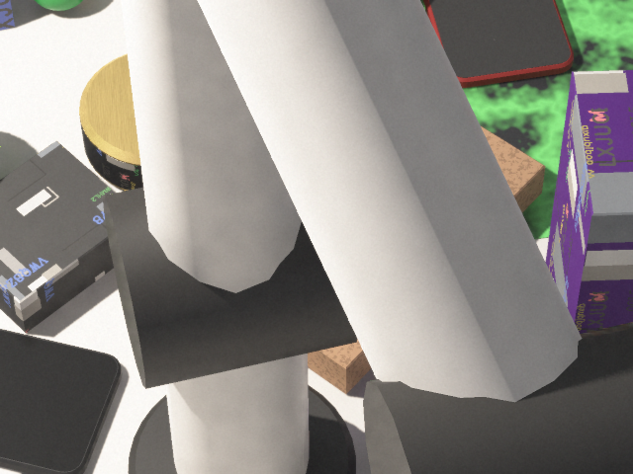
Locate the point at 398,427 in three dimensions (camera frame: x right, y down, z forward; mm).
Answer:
(25, 59, 673)

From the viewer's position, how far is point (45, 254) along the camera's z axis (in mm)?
1155

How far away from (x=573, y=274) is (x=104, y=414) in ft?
0.845

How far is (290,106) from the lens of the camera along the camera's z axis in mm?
691

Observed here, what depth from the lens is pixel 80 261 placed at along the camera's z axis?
1155 mm

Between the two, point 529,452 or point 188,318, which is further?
point 188,318

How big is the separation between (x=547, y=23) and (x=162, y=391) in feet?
1.084

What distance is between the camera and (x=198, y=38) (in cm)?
78.2

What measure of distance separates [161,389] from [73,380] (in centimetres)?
4.6

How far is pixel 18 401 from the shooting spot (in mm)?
1126

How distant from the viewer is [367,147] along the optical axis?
683mm

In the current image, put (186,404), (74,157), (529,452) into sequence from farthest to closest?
(74,157) → (186,404) → (529,452)

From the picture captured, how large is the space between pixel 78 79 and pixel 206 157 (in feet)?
1.466

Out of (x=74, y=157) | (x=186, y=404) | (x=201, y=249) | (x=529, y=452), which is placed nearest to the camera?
(x=529, y=452)

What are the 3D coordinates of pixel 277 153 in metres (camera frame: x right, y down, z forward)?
(-0.013, -0.027, 0.704)

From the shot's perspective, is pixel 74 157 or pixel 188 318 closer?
pixel 188 318

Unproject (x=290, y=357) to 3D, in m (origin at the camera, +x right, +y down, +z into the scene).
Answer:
(-0.012, 0.054, 0.963)

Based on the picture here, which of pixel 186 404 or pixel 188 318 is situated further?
pixel 186 404

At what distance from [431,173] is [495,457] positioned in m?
0.091

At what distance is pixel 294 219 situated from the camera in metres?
0.891

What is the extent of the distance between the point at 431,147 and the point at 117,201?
262 millimetres

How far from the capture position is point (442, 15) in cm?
128.2

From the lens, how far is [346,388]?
1131 millimetres
